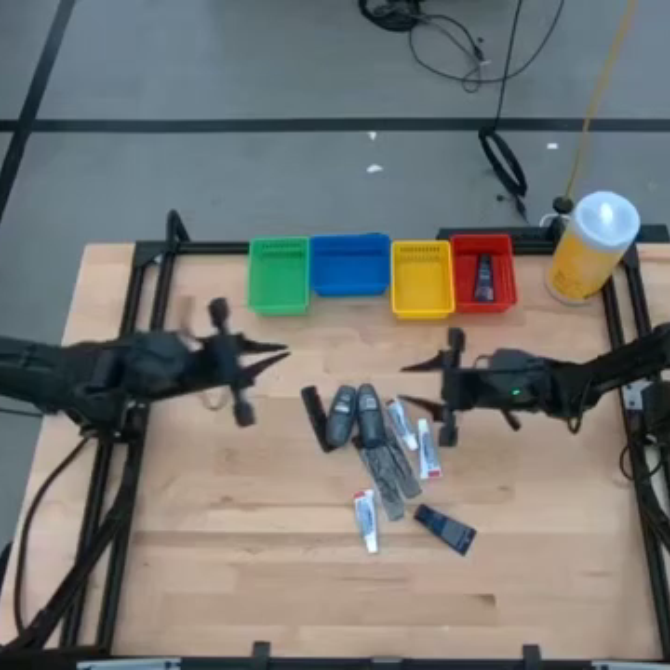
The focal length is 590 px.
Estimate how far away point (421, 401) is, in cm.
89.2
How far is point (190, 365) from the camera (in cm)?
78.7
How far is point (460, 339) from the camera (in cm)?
88.6
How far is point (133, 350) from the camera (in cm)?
70.2
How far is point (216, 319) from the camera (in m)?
0.811
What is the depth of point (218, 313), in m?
0.809
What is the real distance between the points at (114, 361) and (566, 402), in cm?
60.8
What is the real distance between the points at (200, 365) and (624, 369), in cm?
55.2
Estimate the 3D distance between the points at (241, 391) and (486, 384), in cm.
35.2
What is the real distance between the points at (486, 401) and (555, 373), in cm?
10.7
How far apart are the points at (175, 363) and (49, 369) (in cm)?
17.4
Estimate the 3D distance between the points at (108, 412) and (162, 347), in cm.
26.7
